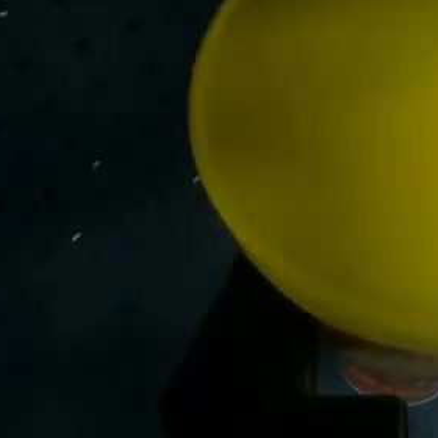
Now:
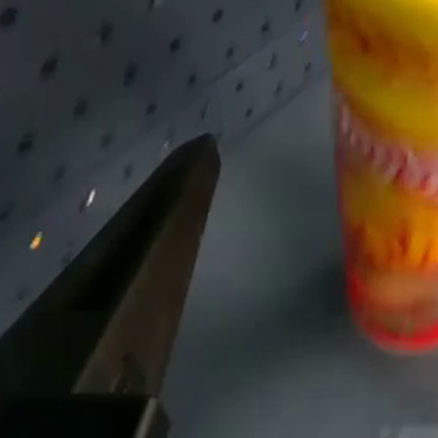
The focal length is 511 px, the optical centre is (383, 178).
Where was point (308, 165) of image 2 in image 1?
hidden
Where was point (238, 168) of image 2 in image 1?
hidden
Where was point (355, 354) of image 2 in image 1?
hidden
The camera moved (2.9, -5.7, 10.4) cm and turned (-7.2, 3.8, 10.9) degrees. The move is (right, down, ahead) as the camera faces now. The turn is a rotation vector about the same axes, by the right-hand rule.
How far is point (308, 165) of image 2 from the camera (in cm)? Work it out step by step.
Same point in image 1: hidden, so can't triangulate
Estimated depth ≈ 30.2 cm
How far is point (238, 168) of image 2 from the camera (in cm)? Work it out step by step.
Same point in image 1: hidden, so can't triangulate
Estimated depth ≈ 30.3 cm
